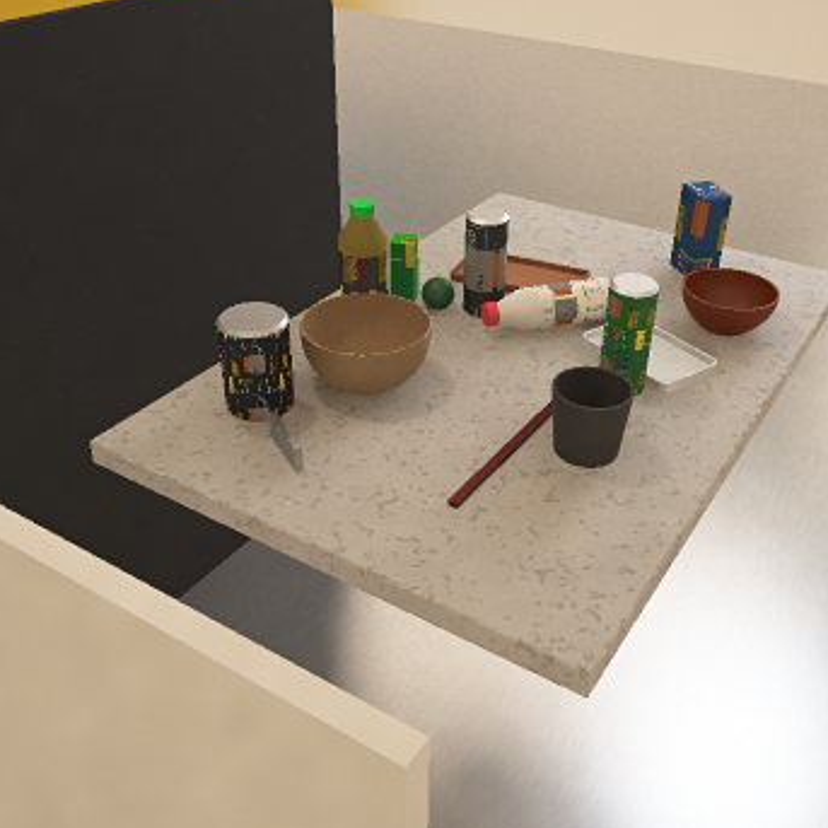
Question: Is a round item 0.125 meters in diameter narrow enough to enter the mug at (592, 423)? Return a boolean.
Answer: False

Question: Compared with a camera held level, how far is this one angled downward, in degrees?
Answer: 34

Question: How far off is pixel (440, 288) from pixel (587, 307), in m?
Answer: 0.187

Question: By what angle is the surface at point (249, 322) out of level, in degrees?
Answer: 2

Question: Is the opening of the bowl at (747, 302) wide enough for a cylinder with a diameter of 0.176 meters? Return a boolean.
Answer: False

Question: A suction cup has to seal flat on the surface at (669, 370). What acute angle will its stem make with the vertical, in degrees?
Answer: 5

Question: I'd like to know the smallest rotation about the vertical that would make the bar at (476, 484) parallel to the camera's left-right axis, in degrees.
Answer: 56

